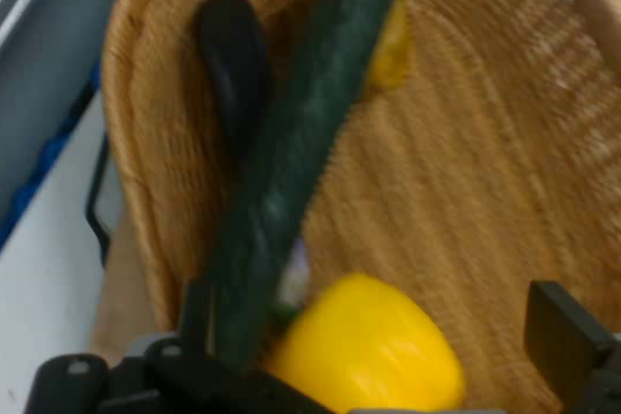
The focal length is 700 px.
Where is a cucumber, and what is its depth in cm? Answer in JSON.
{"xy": [283, 168], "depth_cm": 30.7}
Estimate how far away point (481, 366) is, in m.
0.36
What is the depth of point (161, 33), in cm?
40.8
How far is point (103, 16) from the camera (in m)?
0.73
